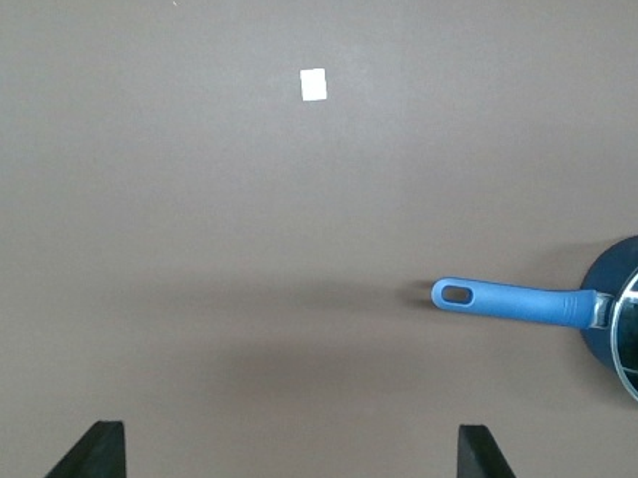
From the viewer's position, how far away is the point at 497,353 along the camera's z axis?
1.986 ft

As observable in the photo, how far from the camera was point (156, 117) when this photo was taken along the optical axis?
1.882 feet

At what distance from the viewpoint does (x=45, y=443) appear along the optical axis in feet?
2.032

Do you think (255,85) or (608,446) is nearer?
(255,85)

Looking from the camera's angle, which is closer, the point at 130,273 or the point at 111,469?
the point at 111,469

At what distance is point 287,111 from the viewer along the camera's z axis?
0.573 meters

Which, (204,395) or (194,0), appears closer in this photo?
(194,0)

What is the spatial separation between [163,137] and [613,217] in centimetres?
47.7

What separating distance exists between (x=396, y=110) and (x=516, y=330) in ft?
0.872

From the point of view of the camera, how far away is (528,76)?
567 millimetres

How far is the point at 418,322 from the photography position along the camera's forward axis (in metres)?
0.601

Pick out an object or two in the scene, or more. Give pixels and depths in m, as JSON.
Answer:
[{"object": "small white scrap", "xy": [313, 85], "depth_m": 0.569}, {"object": "pot", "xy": [616, 303], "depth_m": 0.514}]

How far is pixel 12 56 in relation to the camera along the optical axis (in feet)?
1.857

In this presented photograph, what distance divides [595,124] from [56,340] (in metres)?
0.609

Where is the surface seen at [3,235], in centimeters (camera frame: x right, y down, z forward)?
(-32.8, -0.4, 59.0)

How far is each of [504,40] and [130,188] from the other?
412mm

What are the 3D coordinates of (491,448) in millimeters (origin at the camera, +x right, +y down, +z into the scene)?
(41, 50, 135)

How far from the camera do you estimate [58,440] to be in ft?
2.030
